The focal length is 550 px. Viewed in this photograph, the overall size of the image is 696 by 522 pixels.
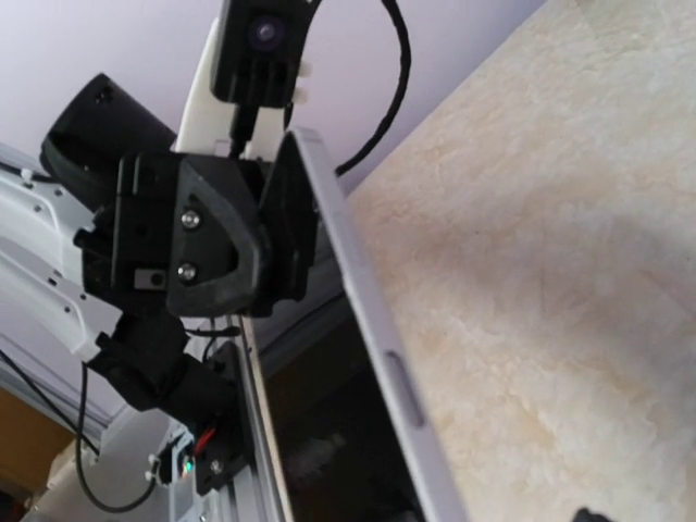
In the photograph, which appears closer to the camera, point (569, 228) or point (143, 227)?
point (143, 227)

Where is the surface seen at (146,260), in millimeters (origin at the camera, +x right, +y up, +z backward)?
(-83, 0, -227)

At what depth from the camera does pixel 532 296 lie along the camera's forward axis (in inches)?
14.34

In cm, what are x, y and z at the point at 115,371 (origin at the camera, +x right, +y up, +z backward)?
(-19.8, -9.6, -46.0)

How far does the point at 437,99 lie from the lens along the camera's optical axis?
0.706 metres

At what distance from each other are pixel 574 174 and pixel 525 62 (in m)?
0.235

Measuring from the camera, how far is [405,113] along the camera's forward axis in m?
0.701

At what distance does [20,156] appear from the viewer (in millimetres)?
357

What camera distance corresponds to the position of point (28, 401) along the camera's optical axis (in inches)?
26.96

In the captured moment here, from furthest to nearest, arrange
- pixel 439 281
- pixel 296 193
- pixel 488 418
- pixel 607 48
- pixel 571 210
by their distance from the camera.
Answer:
pixel 607 48, pixel 439 281, pixel 571 210, pixel 488 418, pixel 296 193

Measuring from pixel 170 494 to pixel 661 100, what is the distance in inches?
22.48

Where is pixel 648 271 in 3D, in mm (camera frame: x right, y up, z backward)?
(183, -6, -307)

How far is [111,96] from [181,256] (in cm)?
12.6

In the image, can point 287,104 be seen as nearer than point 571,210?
Yes

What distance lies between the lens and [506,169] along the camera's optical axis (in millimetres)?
480

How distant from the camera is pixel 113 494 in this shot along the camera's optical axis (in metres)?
0.608

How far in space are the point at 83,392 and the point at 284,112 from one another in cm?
34.1

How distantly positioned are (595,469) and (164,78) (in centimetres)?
58.4

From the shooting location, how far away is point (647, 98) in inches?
15.78

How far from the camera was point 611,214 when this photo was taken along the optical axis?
14.04 inches

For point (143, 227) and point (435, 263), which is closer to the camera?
point (143, 227)

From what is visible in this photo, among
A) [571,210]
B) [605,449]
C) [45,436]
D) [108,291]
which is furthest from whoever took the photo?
[45,436]
